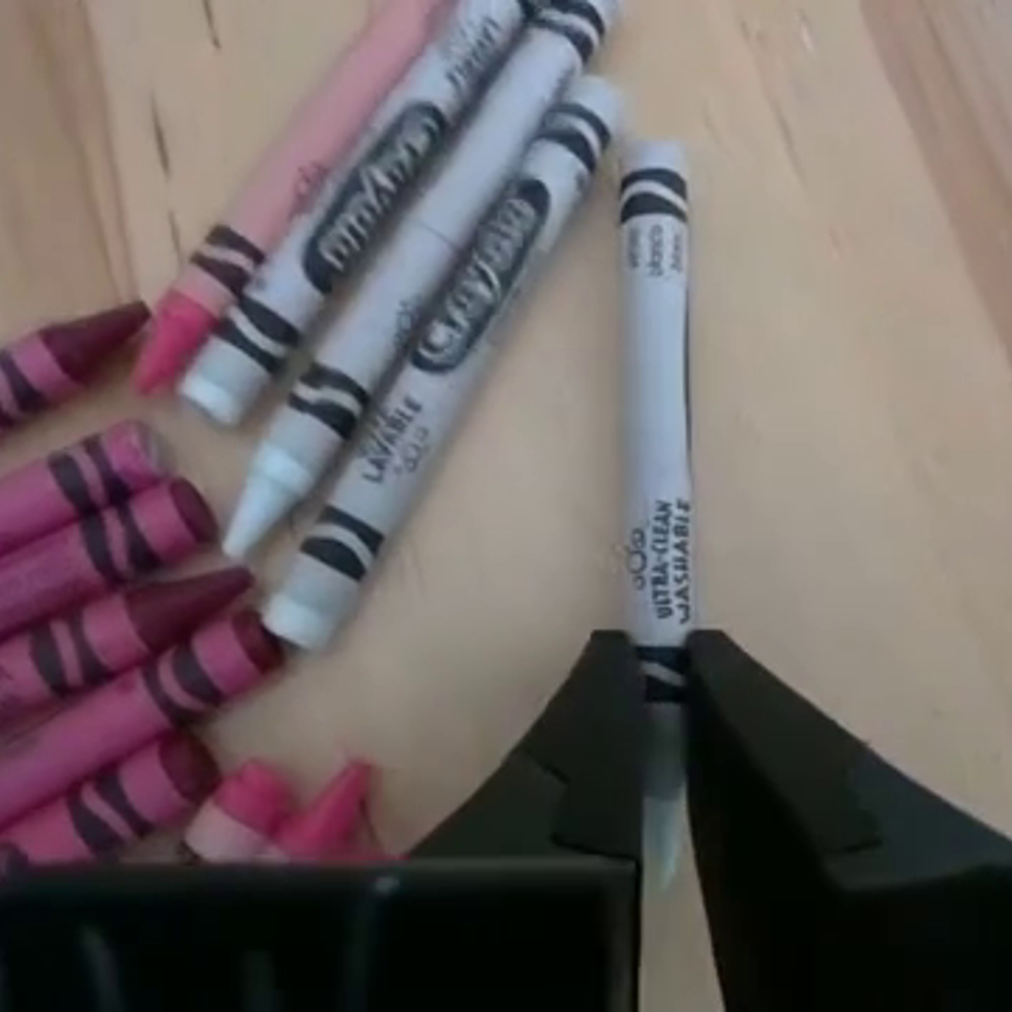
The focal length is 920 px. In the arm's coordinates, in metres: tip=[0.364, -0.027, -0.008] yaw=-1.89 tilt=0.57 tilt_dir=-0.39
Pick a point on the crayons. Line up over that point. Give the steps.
Crayons: at (113, 608)
Going straight down, the gripper lands at: (670, 667)
Error right in the image ~ -0.063 m
Error up in the image ~ 0.006 m
Image right, in the arm's axes = (cos(yaw), sin(yaw)) = (cos(-1.89), sin(-1.89)) = (-0.314, -0.949)
Image up, in the arm's axes = (-sin(yaw), cos(yaw)) = (0.949, -0.314)
Move = error right * image right + error up * image up = -0.063 * (-0.314, -0.949) + 0.006 * (0.949, -0.314) = (0.025, 0.058) m
New position = tip + move = (0.364, -0.027) + (0.025, 0.058) = (0.389, 0.031) m
Distance to move = sqrt(0.025**2 + 0.058**2) = 0.063 m
Lined up to begin with (within 0.02 m)? 0.063 >= 0.02, so no
